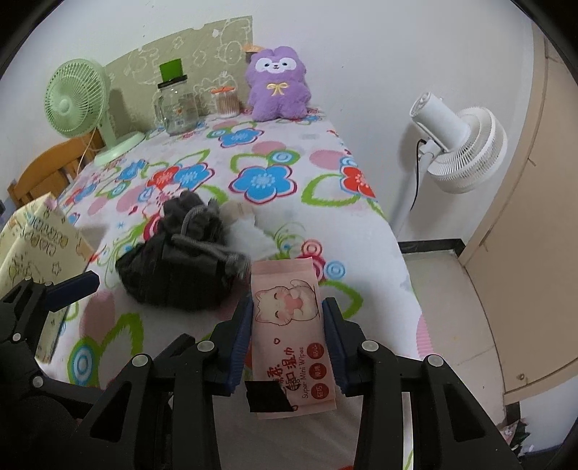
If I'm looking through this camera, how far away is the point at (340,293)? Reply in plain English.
The point at (340,293) has a depth from the camera of 6.1 in.

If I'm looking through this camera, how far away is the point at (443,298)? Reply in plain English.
The point at (443,298) has a depth from the camera of 34.3 in.

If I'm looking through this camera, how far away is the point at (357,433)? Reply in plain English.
The point at (357,433) has a depth from the camera of 3.6 in.

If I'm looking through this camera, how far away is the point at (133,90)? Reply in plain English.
The point at (133,90) has a depth from the camera of 16.1 in.

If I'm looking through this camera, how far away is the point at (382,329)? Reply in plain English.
The point at (382,329) has a depth from the camera of 5.3 in.

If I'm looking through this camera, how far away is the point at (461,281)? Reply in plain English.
The point at (461,281) has a depth from the camera of 36.1 in.

